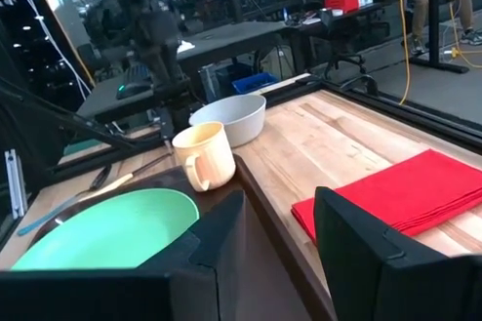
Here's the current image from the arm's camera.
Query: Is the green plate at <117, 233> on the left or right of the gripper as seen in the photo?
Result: left
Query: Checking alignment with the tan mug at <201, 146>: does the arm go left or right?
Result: left
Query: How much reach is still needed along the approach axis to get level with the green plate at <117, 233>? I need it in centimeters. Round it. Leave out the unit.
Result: 30
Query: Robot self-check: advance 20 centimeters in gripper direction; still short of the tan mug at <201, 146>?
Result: yep
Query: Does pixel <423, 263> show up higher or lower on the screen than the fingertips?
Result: lower
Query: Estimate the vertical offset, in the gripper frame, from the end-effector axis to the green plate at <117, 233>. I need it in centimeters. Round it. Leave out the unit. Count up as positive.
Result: -23
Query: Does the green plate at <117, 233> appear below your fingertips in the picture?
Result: yep
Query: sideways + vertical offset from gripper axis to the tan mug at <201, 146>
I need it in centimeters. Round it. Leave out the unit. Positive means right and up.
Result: [-8, -11]
